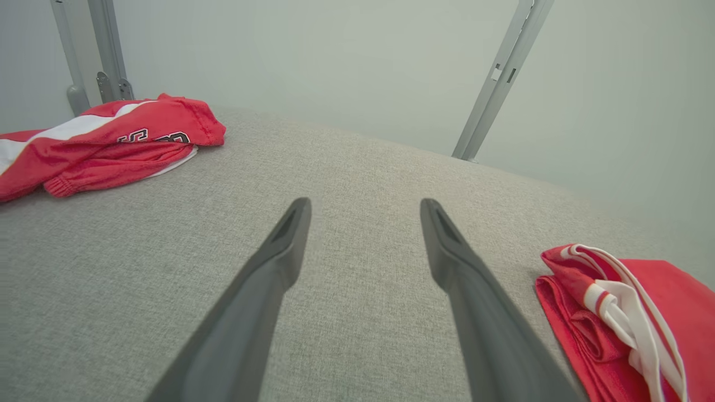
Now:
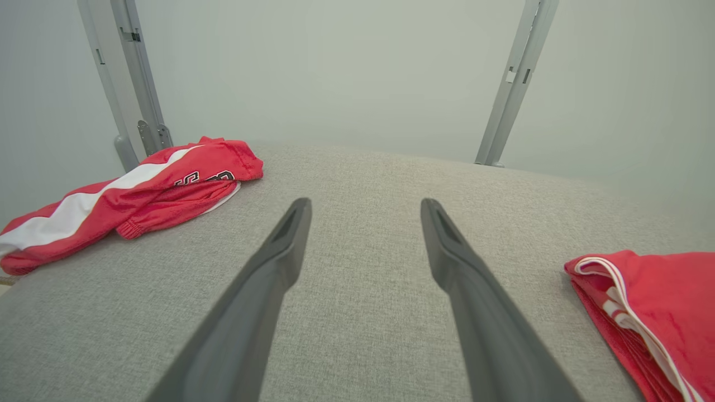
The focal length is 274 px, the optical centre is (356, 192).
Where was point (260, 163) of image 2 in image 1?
[222, 128]
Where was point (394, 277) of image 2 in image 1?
[353, 264]
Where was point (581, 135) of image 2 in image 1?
[555, 142]
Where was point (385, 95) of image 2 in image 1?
[369, 76]
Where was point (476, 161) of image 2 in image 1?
[453, 154]
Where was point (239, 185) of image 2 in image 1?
[195, 150]
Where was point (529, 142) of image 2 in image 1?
[506, 143]
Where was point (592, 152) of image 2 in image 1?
[563, 159]
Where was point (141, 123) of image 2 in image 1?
[100, 75]
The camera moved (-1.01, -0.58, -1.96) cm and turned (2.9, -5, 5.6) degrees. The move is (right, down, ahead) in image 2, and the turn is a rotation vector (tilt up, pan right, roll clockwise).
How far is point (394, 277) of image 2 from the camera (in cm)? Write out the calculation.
Same point in image 1: (353, 264)
Lens distortion: small
Corrected for the turn = (353, 264) rotated by (-2.9, 5, -5.6) degrees = (385, 278)
Disparity in x = 385 - 394 = -9 px, too small to triangulate
Depth by eye: about 24.1 cm
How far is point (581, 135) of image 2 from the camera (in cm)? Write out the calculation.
Same point in image 1: (555, 142)
Lens distortion: small
Corrected for the turn = (555, 142) rotated by (-2.9, 5, -5.6) degrees = (586, 132)
Disparity in x = 586 - 581 = 5 px, too small to triangulate
Depth by eye: about 72.9 cm
